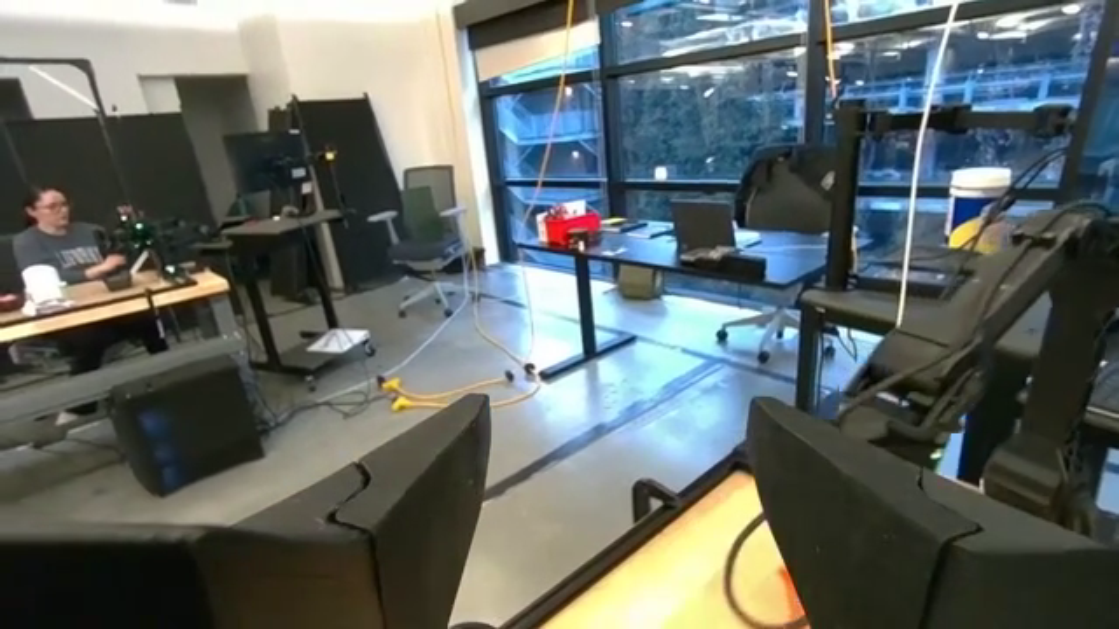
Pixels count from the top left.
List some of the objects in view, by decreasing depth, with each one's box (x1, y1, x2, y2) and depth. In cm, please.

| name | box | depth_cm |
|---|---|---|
| gray office chair | [367, 166, 465, 316] | 472.5 |
| gray office chair | [717, 145, 834, 363] | 336.9 |
| yellow extension cord | [379, 0, 575, 412] | 310.7 |
| red box | [544, 211, 601, 246] | 299.8 |
| black standing desk | [222, 210, 343, 377] | 299.0 |
| black monitor | [224, 131, 309, 194] | 296.5 |
| black laptop | [671, 201, 761, 253] | 248.4 |
| black computer tower | [112, 356, 264, 496] | 245.7 |
| black standing desk | [518, 232, 827, 381] | 223.7 |
| black laptop | [876, 245, 981, 273] | 126.7 |
| white and blue bucket | [946, 168, 1012, 248] | 125.1 |

